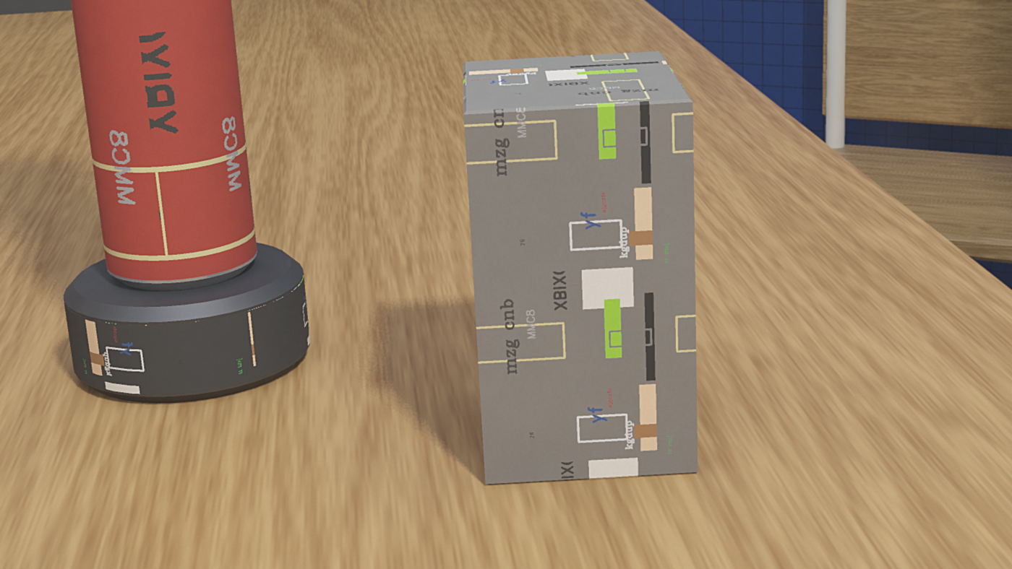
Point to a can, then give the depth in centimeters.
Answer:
[188,332], 54.5 centimeters

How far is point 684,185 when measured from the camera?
0.454 metres

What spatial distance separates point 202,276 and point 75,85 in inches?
23.64

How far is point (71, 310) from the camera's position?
56.2 cm

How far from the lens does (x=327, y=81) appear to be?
1083 mm

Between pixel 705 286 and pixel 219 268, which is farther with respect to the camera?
pixel 705 286

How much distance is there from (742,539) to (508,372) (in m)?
0.082

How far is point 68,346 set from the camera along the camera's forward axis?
61.6cm

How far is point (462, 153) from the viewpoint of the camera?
87.4 cm

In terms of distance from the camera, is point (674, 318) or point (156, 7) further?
point (156, 7)

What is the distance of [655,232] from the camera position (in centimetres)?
45.9

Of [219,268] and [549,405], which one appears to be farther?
[219,268]

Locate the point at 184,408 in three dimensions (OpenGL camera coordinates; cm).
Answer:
(-10.9, -4.2, -55.2)

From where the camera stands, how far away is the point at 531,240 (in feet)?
1.504

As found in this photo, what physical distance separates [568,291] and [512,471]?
59 mm

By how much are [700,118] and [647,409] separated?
0.474 meters

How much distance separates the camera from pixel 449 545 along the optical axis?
1.470 feet

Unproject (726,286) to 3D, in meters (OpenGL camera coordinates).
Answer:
(0.088, -0.001, -0.644)
